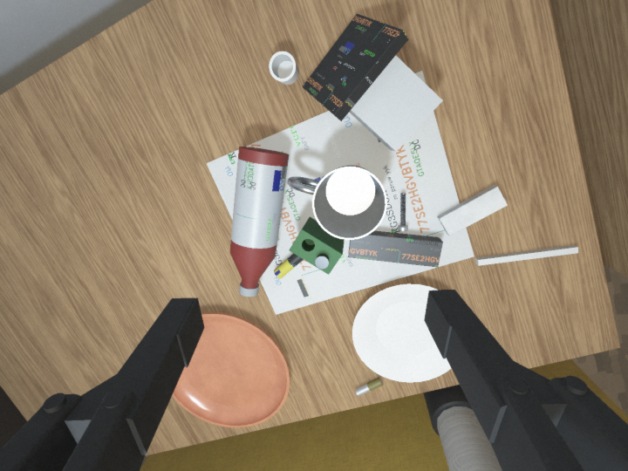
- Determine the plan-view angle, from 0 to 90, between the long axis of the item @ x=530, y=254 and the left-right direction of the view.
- 11°.
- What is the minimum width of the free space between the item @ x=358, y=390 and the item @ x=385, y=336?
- 2.2 centimeters.
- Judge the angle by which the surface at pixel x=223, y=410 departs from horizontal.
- 28°.
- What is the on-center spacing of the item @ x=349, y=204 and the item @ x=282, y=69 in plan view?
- 18.6 centimeters.
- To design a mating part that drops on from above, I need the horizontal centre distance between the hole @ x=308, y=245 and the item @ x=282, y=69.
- 22.8 centimeters.
